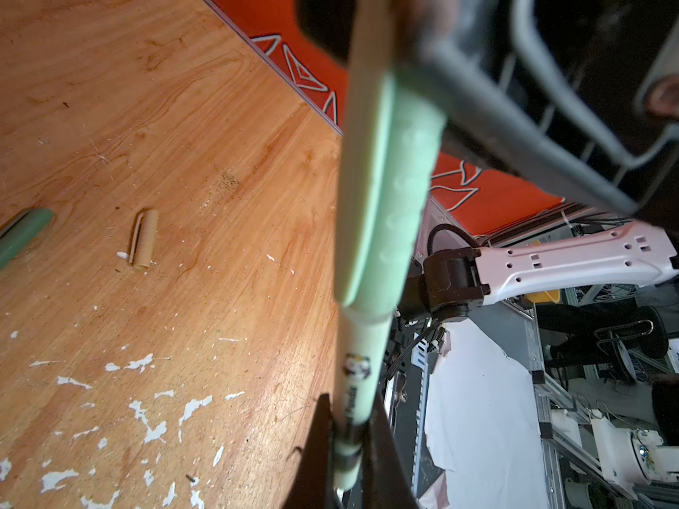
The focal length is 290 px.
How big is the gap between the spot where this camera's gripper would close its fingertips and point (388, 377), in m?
0.345

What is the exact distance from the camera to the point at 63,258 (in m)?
0.247

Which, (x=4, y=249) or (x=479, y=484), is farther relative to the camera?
(x=479, y=484)

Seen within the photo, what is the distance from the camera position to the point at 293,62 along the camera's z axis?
0.554 meters

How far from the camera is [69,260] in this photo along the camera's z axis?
0.819 feet

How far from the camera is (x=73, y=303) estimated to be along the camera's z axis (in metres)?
0.243

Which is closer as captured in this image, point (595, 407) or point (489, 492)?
point (489, 492)

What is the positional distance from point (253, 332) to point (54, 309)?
6.50 inches

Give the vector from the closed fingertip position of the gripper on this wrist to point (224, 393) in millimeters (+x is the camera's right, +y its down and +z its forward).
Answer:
(-114, 80, 193)

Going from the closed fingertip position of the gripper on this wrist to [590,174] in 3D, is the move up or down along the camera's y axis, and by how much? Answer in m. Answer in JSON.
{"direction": "up", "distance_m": 0.062}

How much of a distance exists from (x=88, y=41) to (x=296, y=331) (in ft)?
1.266

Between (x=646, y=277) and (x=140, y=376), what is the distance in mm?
512

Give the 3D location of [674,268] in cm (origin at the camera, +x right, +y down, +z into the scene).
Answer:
(35.2, 1.4, 29.4)

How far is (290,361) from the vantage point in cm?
33.9

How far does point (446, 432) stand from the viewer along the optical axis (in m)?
0.454

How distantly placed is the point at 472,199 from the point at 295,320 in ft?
1.718

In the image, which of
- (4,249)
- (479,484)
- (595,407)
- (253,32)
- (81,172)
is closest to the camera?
(4,249)

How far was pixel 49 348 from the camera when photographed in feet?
0.744

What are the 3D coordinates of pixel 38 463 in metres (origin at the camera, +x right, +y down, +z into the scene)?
(-0.208, 0.135, 0.207)

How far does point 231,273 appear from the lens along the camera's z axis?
33.0 centimetres

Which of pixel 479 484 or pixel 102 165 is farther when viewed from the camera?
pixel 479 484

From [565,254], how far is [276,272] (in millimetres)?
350

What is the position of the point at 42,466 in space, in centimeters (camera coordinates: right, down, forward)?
(-20.6, 13.8, 20.8)

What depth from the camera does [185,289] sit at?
29.7 cm

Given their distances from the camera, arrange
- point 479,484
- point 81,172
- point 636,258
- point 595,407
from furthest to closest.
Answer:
1. point 595,407
2. point 479,484
3. point 636,258
4. point 81,172

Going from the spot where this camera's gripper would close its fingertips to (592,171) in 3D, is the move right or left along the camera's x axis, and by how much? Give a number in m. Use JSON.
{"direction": "right", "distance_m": 0.048}

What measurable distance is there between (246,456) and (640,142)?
33.9 cm
